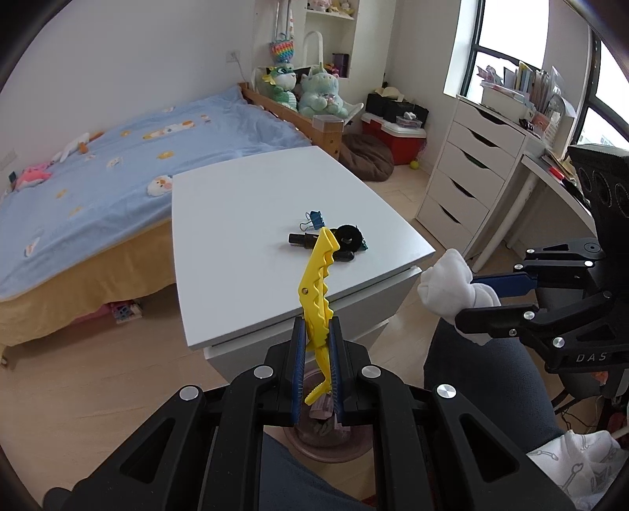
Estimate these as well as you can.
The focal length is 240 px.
Has point (486, 153) got more than 340 mm of space between it and the camera?
Answer:
Yes.
Has point (256, 142) got more than 1700 mm of space between it and the camera?
Answer:
No.
Has point (176, 385) got more than 400 mm of space between it and the camera?
Answer:
Yes.
Has point (454, 92) got more than 500 mm of space between it and the camera?
Answer:
Yes.
Has point (160, 221) got more than 300 mm of space between it and the camera?
Answer:
Yes.
Has point (494, 189) got more than 340 mm of space between it and the camera?
Answer:
Yes.
distance camera point (169, 420)
Answer:
Approximately 51 mm.
From point (169, 420), how far is point (256, 142)?
Answer:
Just about 794 mm.
